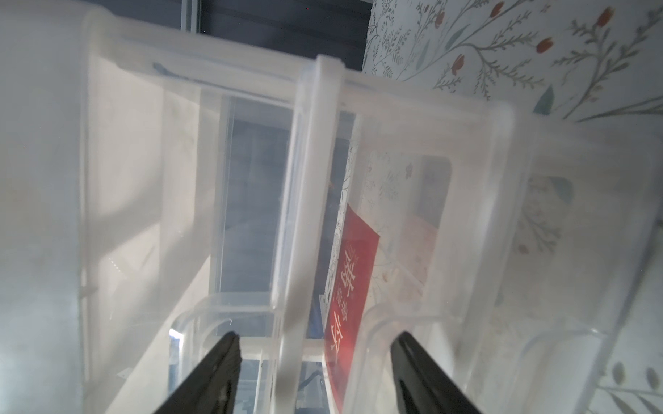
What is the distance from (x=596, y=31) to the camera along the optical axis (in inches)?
4.98

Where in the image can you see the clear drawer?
(414, 136)

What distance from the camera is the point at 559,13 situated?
0.474ft

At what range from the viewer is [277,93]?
0.278 feet

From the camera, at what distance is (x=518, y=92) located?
0.534 feet

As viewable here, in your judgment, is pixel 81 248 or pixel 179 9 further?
pixel 179 9

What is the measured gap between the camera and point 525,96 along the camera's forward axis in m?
0.158

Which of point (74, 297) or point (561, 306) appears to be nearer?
point (74, 297)

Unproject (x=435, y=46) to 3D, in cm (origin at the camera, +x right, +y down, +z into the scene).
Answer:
(10.9, -15.8, 26.2)

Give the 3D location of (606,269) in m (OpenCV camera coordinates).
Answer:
(0.120, 0.025, 0.113)

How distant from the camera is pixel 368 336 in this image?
10.0cm

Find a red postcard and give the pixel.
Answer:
(353, 270)

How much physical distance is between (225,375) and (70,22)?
107 millimetres

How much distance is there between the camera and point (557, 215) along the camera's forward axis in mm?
134

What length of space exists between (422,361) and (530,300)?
0.342 ft

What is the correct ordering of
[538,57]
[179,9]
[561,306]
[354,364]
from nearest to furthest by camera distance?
[354,364], [561,306], [538,57], [179,9]

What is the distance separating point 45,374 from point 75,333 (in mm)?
16

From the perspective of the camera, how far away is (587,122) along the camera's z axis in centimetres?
12.5
